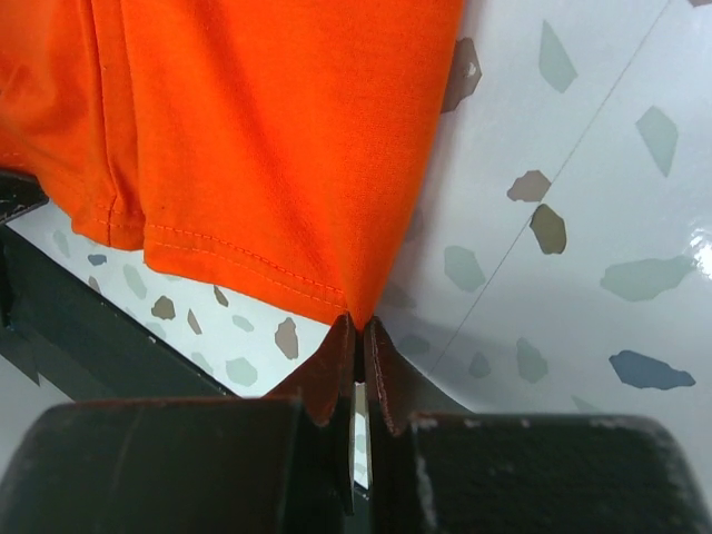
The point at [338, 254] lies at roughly 13.2 cm from the camera.
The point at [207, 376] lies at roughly 21.7 cm from the camera.
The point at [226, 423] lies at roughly 3.3 cm from the camera.
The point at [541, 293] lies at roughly 12.2 cm from the camera.
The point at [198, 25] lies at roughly 12.7 cm from the camera.
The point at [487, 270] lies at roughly 12.6 cm from the camera.
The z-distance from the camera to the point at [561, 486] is 3.0 cm.
